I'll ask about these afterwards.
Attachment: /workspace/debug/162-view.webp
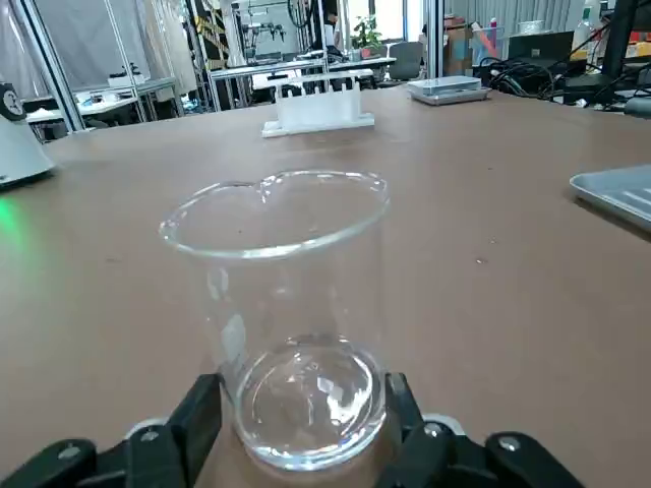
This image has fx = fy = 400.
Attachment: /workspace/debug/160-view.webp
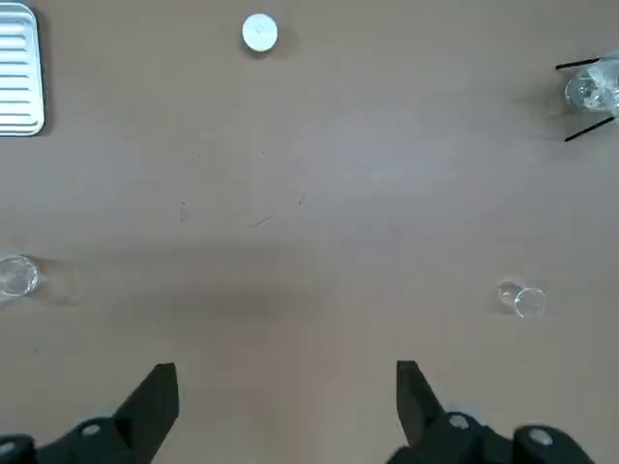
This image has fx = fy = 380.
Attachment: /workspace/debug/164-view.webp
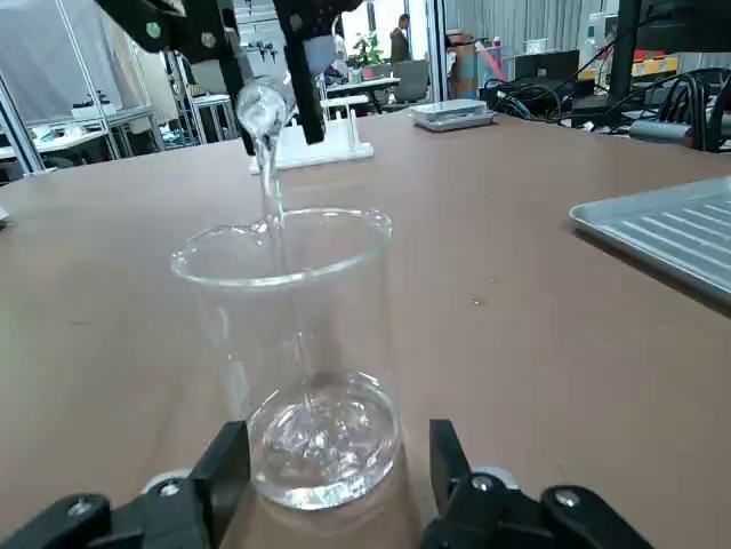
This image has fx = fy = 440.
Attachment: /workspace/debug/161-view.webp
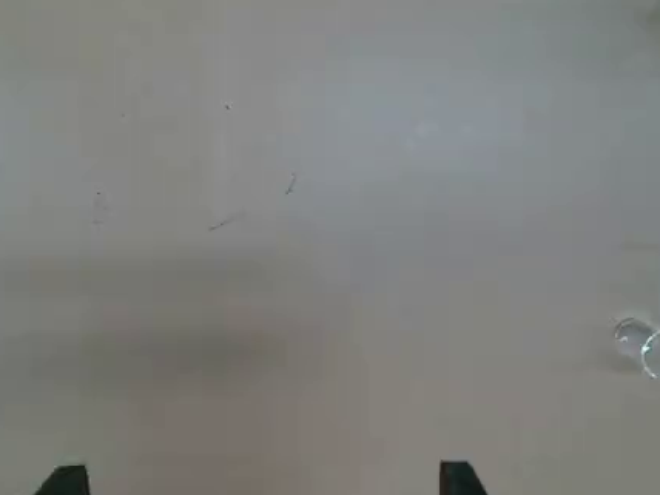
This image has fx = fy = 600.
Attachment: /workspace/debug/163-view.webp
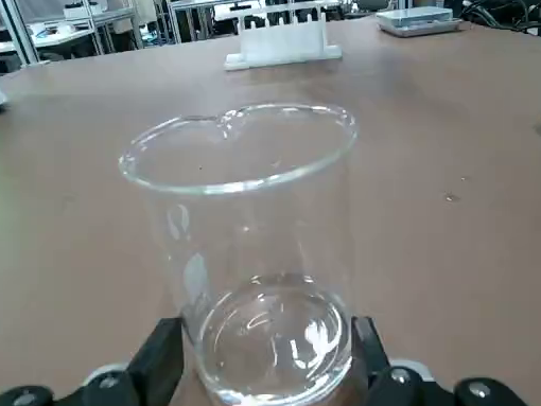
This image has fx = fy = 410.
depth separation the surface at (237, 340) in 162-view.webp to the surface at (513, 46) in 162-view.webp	94.0cm
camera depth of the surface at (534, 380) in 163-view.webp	15.0cm
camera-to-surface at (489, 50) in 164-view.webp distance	120.7cm
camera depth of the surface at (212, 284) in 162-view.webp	16.1cm
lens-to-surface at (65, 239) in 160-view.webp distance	62.1cm
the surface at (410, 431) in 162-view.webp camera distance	10.6cm
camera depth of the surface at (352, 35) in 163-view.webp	96.8cm
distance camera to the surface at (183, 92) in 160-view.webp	59.8cm
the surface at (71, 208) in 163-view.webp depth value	33.4cm
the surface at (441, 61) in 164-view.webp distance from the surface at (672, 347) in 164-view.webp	127.5cm
